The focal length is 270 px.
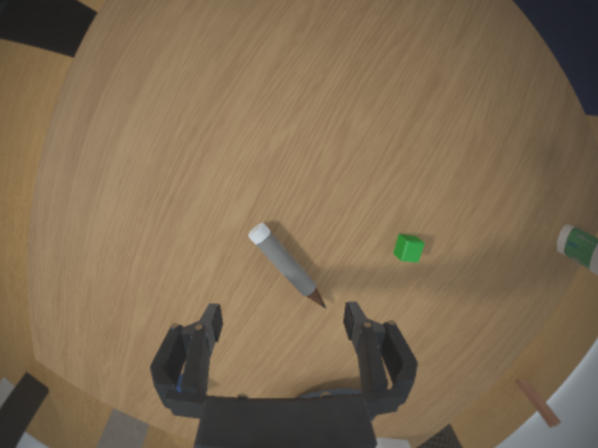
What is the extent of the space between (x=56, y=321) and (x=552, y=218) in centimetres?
64.8

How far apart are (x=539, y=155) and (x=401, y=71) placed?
0.658 feet

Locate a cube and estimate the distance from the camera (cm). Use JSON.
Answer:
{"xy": [409, 248], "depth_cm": 21.3}

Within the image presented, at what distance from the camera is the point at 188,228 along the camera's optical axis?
20.9 cm

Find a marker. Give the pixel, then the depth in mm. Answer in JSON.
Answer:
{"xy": [284, 263], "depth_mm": 209}

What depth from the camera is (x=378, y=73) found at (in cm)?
18.5

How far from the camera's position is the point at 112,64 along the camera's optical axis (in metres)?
0.158

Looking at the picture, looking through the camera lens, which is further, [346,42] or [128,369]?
[128,369]

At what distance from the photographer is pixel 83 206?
191 mm

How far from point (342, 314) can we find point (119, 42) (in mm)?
317

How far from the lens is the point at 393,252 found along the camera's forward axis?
231mm

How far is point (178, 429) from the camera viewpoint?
0.301 meters

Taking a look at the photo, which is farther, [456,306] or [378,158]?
[456,306]

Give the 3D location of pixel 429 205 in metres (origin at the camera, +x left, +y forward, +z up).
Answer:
(-0.117, 0.223, 0.017)

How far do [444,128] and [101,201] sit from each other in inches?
11.99

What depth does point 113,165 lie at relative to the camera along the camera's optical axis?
0.606ft

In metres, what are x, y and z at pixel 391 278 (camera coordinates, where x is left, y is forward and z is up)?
(-0.087, 0.242, -0.051)

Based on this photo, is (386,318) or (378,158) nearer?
(378,158)

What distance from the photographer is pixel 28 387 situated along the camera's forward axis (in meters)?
0.981

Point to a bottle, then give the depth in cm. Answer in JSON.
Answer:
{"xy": [585, 252], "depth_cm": 20.8}
